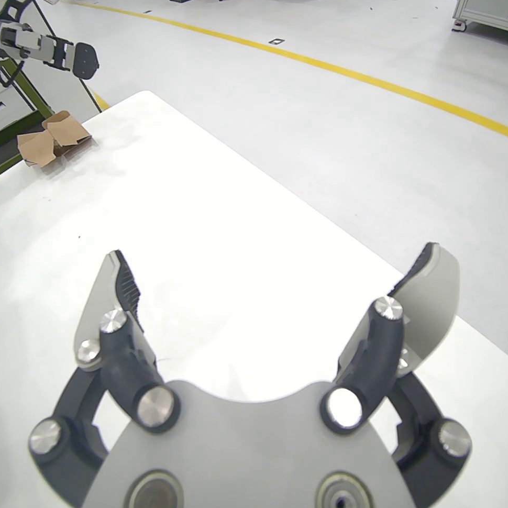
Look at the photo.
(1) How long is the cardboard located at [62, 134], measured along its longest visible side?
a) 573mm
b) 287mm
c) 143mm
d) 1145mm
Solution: c)
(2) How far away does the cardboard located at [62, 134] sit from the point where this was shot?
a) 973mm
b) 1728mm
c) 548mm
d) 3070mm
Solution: c)
